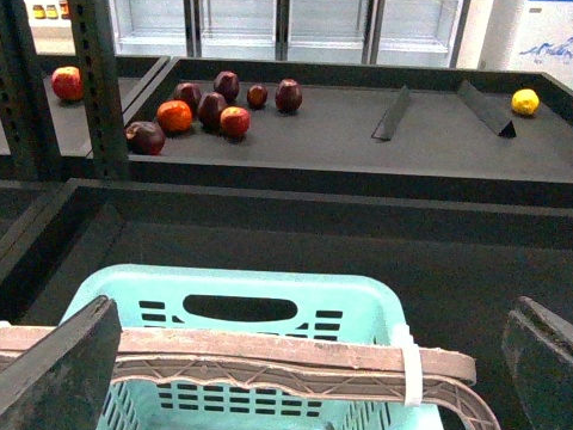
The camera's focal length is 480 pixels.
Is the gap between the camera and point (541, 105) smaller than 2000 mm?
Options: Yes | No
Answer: Yes
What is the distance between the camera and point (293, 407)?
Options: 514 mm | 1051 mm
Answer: 514 mm
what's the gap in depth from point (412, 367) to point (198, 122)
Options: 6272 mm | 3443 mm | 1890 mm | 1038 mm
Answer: 1038 mm
